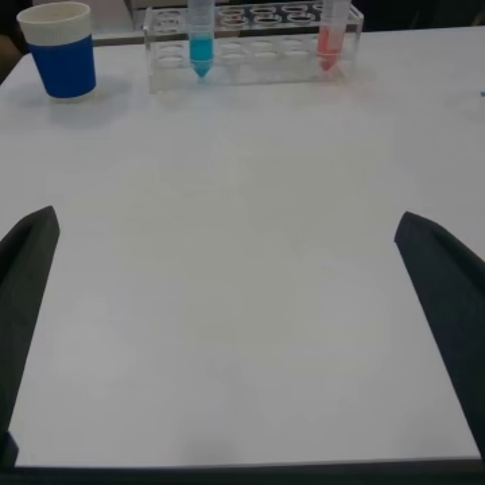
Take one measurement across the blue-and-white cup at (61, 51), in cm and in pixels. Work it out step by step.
Real size ~ 6.3 cm
Edge pixels: (33, 55), (92, 48)
Size in pixels = sqrt((92 - 33)**2 + (55 - 48)**2) = 59 px
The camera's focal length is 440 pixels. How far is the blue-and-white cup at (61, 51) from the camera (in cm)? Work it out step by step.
Distance = focal length * real size / size in pixels = 440 * 6.3 / 59 = 47.0 cm
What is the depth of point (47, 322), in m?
0.275
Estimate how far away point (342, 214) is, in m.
0.337
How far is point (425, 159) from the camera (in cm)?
38.6
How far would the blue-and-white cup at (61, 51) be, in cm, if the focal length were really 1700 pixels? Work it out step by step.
Distance = focal length * real size / size in pixels = 1700 * 6.3 / 59 = 181.5 cm
